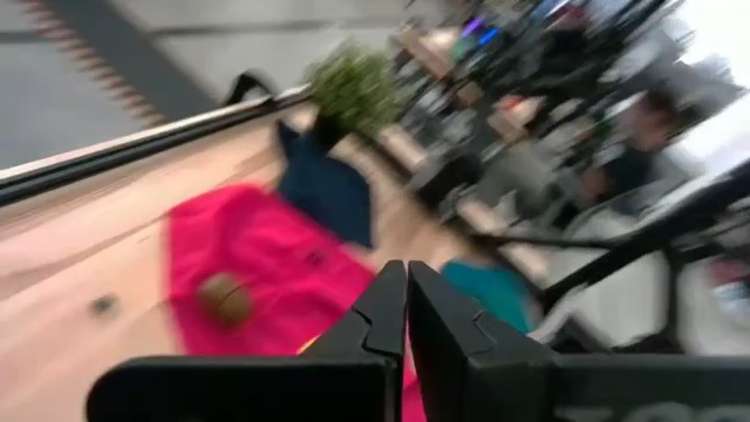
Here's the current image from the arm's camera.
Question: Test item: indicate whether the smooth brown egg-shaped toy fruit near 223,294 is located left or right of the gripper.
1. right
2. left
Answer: 2. left

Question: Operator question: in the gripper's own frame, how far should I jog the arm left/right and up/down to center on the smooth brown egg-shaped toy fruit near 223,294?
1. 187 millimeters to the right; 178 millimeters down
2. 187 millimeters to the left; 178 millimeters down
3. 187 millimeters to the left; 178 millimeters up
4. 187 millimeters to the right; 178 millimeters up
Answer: 2. 187 millimeters to the left; 178 millimeters down

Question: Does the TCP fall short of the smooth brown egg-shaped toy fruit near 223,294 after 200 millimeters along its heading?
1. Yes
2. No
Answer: 1. Yes

